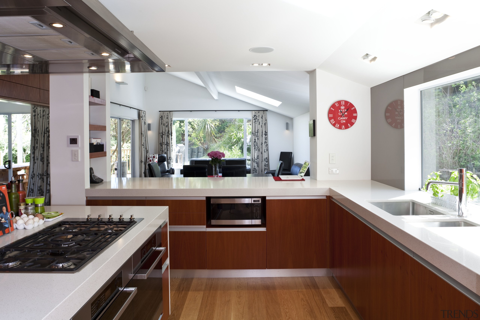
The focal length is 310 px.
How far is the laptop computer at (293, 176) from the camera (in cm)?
347.5
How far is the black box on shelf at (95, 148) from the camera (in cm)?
317.2
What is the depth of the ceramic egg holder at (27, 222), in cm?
156.4
